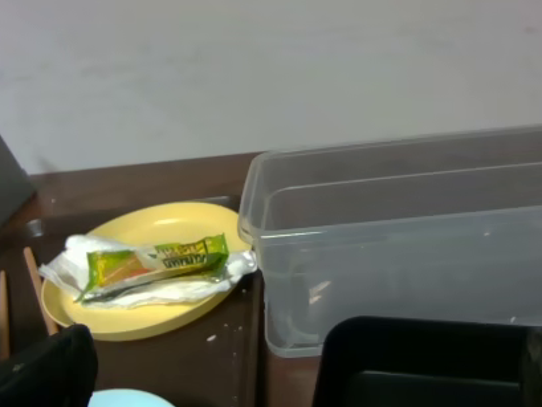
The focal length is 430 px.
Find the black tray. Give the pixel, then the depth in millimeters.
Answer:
(439, 382), 265 millimeters

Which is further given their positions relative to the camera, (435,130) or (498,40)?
(435,130)

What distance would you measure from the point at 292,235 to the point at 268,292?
0.052m

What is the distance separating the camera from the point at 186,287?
0.351m

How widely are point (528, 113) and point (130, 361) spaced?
23.39 inches

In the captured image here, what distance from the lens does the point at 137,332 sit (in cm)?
33.5

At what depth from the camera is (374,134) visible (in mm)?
617

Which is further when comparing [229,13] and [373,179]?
[229,13]

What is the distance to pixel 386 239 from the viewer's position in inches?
9.85

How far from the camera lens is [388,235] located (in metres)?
0.249

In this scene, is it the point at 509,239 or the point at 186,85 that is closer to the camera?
the point at 509,239

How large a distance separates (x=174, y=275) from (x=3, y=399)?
291mm

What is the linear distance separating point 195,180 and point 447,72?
371 mm

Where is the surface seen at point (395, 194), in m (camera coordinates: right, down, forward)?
(0.115, -0.008, 0.389)

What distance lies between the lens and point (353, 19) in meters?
0.546

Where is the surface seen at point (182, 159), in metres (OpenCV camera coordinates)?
(-0.130, -0.065, 0.651)

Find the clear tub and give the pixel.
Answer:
(479, 237)

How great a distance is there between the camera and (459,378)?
0.265m

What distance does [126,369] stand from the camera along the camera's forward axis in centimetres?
31.6
